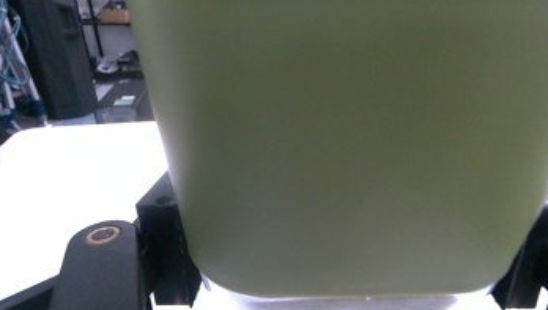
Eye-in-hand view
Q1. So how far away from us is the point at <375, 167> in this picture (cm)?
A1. approximately 5.0 cm

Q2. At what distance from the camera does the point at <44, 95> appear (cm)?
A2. approximately 207.2 cm

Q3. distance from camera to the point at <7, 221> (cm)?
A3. approximately 29.8 cm

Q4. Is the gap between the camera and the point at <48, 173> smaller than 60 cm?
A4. yes

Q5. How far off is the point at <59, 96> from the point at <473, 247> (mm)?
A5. approximately 2428 mm

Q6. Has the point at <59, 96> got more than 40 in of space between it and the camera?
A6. yes

